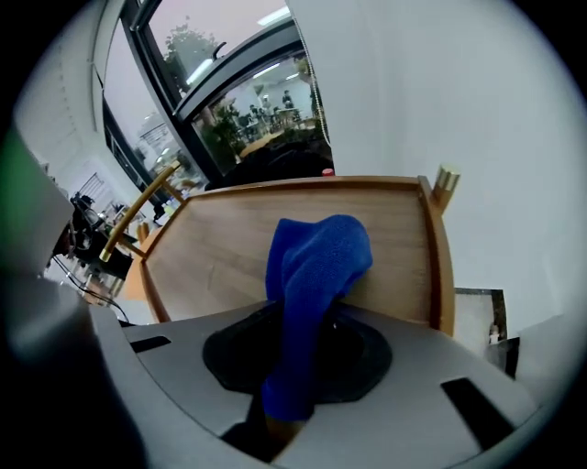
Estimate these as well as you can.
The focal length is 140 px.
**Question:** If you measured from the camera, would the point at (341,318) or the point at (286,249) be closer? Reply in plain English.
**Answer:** The closer one is the point at (341,318).

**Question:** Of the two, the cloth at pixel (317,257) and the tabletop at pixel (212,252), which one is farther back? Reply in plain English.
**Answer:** Probably the tabletop.

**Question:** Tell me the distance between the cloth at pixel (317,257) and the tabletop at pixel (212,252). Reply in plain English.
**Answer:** Approximately 19.2 centimeters.

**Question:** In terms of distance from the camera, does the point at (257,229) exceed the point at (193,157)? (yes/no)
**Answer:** No.

